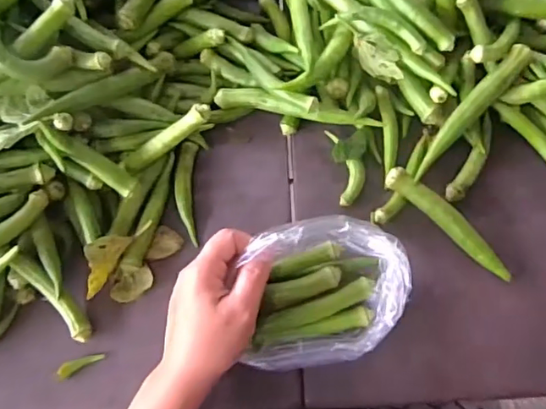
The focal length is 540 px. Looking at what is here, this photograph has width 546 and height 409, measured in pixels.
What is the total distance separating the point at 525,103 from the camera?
0.52 m

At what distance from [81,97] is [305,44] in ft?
0.68

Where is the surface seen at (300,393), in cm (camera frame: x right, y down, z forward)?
(2.4, 16.0, 45.3)

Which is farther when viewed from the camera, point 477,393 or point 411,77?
point 411,77

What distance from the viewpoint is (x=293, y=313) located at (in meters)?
0.45

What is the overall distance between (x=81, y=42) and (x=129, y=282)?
0.22 meters

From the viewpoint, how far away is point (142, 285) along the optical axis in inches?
19.07

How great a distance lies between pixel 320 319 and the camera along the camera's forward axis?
446mm

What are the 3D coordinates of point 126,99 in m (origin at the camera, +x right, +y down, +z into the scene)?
(-0.135, -0.097, 0.499)

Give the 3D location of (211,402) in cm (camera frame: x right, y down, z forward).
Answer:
(-5.1, 16.4, 44.5)

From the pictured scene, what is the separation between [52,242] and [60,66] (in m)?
0.15

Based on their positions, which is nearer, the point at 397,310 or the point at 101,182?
the point at 397,310

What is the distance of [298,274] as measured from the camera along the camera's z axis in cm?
44.7

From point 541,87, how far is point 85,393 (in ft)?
1.61

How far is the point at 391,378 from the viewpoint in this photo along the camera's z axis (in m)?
0.46

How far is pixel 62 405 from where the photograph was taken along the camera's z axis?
1.493 ft

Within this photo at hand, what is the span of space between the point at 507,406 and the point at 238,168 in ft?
1.58

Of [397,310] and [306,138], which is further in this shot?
[306,138]

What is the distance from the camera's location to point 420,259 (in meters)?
0.48

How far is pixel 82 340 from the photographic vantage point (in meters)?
0.46

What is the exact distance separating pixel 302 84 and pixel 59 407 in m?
0.35
